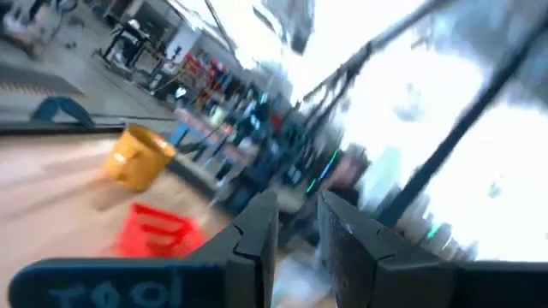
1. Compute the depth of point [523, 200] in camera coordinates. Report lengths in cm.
237.7 cm
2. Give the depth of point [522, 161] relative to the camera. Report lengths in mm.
2374 mm
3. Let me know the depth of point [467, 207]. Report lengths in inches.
97.3 in
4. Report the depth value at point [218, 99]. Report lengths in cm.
397.4 cm
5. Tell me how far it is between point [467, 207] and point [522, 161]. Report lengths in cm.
59.8 cm
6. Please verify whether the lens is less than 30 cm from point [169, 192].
no
